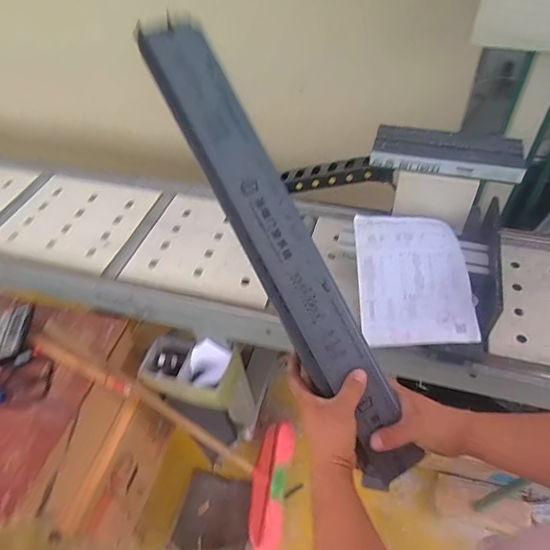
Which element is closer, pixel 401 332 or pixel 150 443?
pixel 401 332

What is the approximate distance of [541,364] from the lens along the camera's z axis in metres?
0.724

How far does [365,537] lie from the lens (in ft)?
1.400

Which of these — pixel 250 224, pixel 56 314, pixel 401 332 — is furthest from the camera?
pixel 56 314

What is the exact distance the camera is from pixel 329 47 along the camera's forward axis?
4.218ft

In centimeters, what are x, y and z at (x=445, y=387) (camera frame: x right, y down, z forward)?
(34.1, 22.4, 80.3)

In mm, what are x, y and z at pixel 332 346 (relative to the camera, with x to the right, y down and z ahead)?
(73, 89, 514)

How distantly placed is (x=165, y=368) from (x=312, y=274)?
0.661 meters

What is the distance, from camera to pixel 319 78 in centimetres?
146.8

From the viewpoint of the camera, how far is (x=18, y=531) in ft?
3.554

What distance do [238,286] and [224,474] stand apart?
85.6 cm

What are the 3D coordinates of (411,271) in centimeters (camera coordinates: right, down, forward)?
(27.3, -0.8, 80.6)

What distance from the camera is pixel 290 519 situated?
126.1 cm

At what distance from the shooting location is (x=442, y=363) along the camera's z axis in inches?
29.77

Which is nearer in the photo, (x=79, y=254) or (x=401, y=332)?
(x=401, y=332)

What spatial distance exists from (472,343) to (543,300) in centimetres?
23.2

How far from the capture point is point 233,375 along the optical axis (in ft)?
3.314

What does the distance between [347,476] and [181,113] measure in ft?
1.552

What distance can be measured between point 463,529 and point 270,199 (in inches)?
48.81

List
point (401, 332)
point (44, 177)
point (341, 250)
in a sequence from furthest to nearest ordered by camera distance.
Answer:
point (44, 177), point (341, 250), point (401, 332)

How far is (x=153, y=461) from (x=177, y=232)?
71.2 cm

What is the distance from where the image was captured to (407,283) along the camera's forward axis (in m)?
0.798

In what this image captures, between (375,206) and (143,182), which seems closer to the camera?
(375,206)
